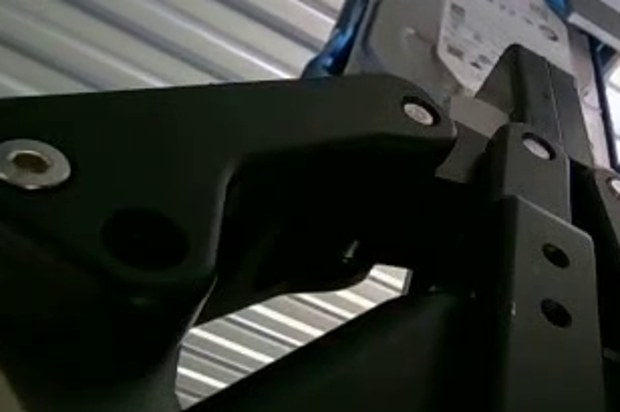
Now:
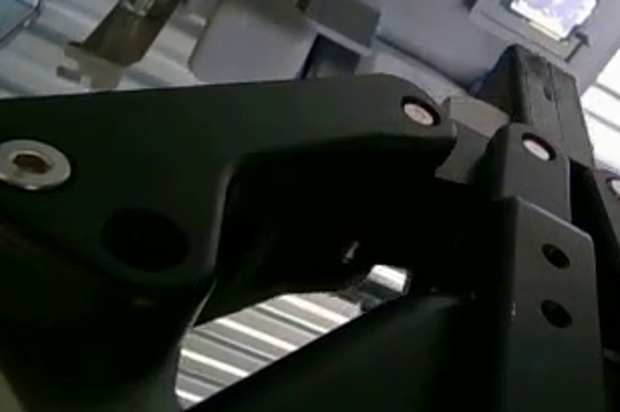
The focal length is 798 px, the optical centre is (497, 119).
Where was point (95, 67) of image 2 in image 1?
out of view
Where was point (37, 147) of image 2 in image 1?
on the gripper
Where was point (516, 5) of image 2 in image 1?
out of view
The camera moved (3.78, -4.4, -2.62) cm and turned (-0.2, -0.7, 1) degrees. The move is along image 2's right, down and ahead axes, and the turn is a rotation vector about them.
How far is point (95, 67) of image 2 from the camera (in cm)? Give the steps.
Match in image 1: out of view, so can't triangulate
Depth by eye: about 25.4 cm
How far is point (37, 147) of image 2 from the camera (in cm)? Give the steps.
Match in image 1: it moves with the camera, so can't triangulate
Depth by eye: about 7.3 cm
